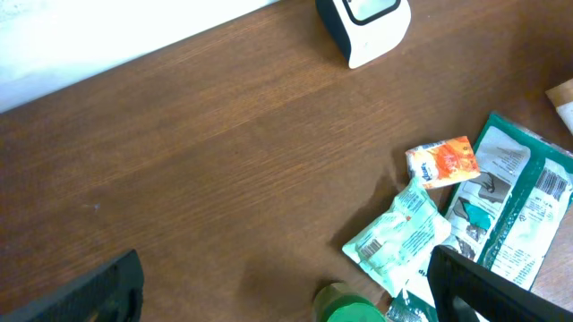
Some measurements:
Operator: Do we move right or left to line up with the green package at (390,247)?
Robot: right
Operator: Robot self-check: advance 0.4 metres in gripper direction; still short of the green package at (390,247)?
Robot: nope
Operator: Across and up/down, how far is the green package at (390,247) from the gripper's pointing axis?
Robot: 0.121 metres right and 0.167 metres down
